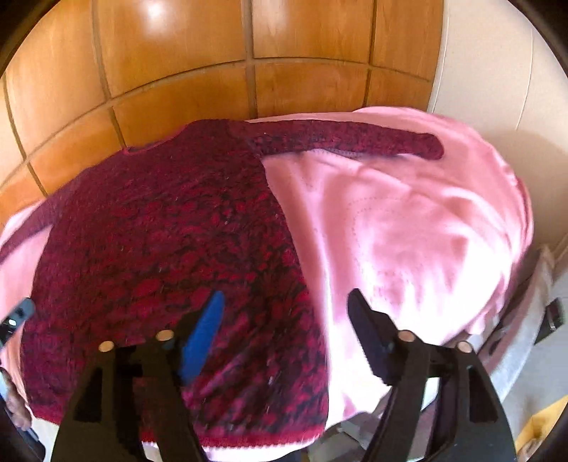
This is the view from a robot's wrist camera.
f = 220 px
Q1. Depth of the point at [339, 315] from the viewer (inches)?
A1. 7.6 inches.

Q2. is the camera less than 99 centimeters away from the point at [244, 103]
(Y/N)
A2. Y.

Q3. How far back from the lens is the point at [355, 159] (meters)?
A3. 0.351 meters.

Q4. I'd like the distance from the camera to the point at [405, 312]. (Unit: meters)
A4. 0.191 meters.

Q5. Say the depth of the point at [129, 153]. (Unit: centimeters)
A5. 38.4 centimeters.

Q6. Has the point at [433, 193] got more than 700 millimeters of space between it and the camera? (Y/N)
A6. N.

